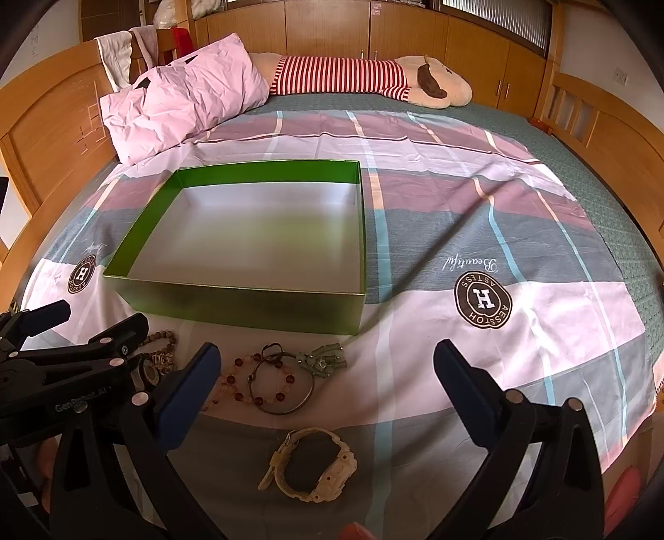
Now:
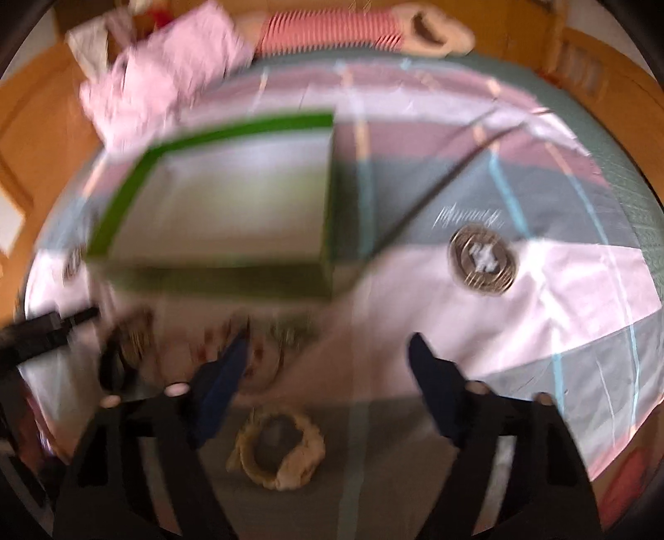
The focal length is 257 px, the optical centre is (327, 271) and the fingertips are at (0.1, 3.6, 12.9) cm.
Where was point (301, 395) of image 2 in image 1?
[331, 416]
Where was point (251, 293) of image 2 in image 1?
[281, 324]
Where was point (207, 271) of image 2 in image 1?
[237, 300]
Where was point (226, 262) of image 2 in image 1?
[260, 293]
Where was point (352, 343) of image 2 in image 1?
[376, 370]
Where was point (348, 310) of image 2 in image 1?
[373, 341]
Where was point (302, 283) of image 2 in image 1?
[333, 317]
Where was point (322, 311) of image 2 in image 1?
[350, 342]
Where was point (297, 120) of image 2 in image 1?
[318, 163]
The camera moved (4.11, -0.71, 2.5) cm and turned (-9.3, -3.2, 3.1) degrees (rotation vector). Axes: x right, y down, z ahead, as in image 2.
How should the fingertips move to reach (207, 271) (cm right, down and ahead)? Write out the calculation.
In image 1: (237, 300)
Lens distortion: too large to triangulate
Depth by eye ≈ 18.0 cm
Right of the camera ≈ -9.2 cm
Down from the camera ≈ 0.0 cm
From the fingertips = (right, down, depth) - fingertips = (-9.2, 0.0, 18.0) - (0.1, 3.6, 12.9) = (-9.3, -3.6, 5.1) cm
Between the fingers? no
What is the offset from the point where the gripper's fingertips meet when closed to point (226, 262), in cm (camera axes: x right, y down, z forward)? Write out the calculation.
In image 1: (260, 293)
Lens distortion: too large to triangulate
Depth by eye ≈ 17.0 cm
Right of the camera ≈ -7.1 cm
Down from the camera ≈ -0.6 cm
From the fingertips = (right, down, depth) - fingertips = (-7.1, -0.6, 17.0) - (0.1, 3.6, 12.9) = (-7.2, -4.2, 4.1) cm
Between the fingers? no
